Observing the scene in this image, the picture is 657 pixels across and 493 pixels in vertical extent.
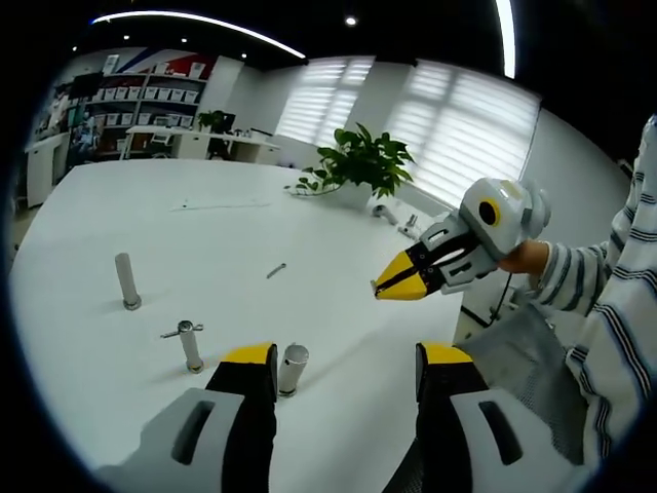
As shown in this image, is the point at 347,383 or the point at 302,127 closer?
the point at 347,383

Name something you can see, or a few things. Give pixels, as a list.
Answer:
- fitted cotter pin (177,331)

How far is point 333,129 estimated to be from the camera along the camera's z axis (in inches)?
116.41

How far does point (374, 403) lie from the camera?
195mm

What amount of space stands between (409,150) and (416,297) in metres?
2.60

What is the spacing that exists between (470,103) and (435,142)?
72.6 cm

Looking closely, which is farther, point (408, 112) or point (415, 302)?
point (408, 112)

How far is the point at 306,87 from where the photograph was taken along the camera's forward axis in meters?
3.17

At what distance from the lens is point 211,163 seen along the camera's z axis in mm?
810

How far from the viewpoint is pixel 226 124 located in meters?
2.72

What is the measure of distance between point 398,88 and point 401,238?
103.17 inches

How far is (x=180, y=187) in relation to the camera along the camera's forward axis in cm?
47.5

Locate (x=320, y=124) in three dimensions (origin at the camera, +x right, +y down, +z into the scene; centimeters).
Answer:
(-36.6, -203.3, 307.3)

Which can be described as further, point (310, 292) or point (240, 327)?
point (310, 292)

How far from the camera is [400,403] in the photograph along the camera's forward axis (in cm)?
20.2

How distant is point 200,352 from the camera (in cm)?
16.8

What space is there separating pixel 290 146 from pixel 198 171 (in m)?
3.25

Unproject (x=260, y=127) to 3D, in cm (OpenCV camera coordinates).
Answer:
(-181.0, -267.5, 393.0)
